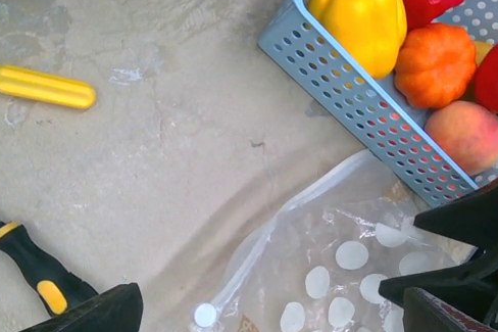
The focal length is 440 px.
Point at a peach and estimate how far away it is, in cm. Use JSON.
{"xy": [462, 127], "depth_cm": 43.7}
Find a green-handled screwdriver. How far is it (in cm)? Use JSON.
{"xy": [62, 290], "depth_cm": 27.8}
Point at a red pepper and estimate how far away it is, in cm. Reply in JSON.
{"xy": [429, 0], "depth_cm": 41.2}
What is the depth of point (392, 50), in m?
0.36
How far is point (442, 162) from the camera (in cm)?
39.9
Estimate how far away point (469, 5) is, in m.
0.47
